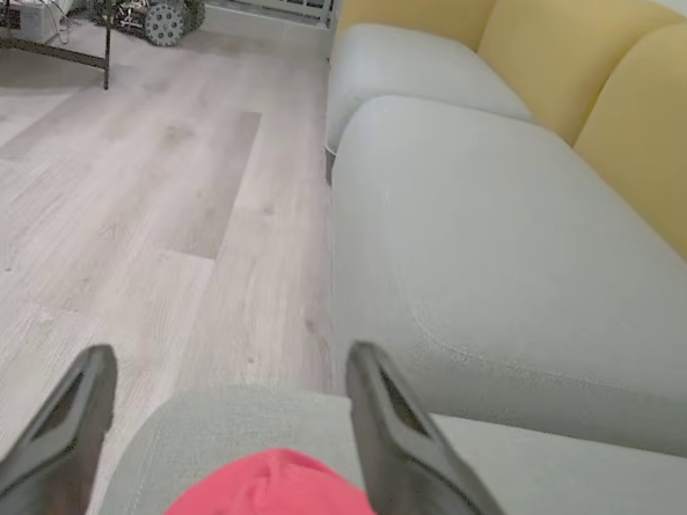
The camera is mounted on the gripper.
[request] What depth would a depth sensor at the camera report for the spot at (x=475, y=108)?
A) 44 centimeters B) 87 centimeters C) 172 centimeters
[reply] C
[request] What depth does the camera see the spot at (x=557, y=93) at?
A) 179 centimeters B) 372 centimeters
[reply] A
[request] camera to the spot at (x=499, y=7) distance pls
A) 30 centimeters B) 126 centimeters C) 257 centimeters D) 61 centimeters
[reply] C
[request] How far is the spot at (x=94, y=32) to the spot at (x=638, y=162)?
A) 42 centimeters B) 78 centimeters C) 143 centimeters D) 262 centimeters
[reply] D
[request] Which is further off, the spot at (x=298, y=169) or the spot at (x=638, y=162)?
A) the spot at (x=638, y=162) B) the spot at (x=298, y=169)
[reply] B
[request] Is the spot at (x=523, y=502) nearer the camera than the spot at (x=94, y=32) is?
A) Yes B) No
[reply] A
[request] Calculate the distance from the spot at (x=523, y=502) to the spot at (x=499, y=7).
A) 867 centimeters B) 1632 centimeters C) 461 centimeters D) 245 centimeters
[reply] D
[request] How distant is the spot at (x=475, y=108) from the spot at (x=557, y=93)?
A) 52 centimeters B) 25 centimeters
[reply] B
